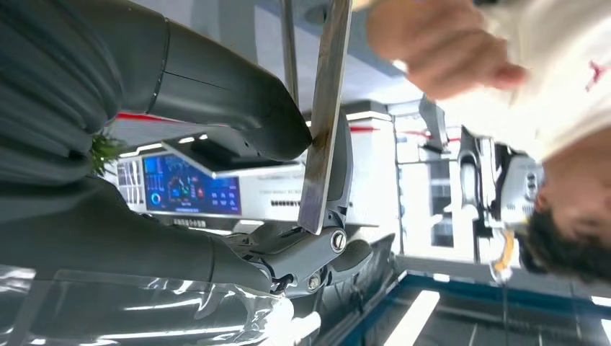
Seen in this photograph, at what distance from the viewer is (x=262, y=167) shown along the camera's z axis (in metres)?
1.17

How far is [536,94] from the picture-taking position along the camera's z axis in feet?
1.84

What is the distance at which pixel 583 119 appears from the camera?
1.881ft

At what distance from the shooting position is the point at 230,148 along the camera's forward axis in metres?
1.17

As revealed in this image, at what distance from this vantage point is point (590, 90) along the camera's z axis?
54.1 cm

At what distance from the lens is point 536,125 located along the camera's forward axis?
599 millimetres

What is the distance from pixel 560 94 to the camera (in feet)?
1.82

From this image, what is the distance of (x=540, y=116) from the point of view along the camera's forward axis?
0.58 meters

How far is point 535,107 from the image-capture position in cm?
57.6
